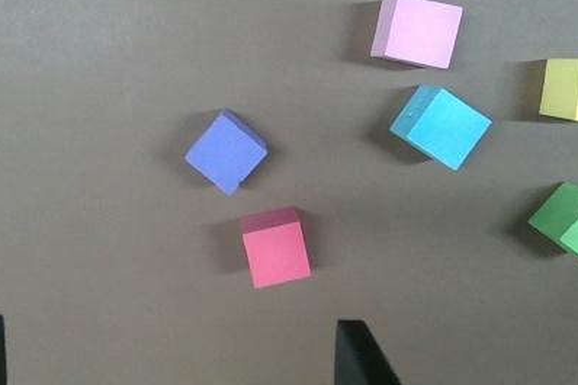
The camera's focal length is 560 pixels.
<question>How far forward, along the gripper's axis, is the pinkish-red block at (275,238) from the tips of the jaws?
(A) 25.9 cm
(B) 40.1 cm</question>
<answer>B</answer>
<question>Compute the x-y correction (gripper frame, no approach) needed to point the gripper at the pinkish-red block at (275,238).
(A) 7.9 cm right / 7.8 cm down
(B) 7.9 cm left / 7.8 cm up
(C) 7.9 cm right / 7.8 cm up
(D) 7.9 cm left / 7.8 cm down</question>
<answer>A</answer>
